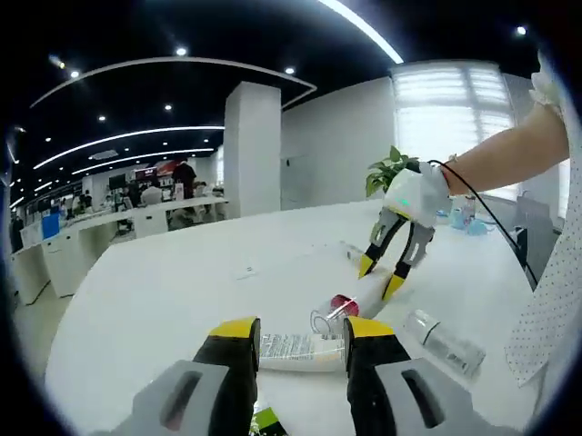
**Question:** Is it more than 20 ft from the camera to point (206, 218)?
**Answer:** No

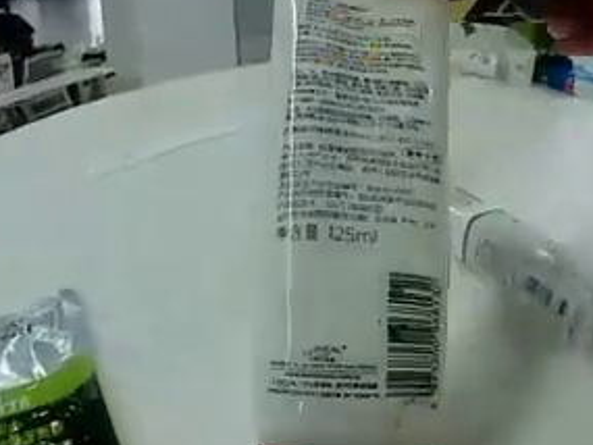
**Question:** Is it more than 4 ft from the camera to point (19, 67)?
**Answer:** Yes

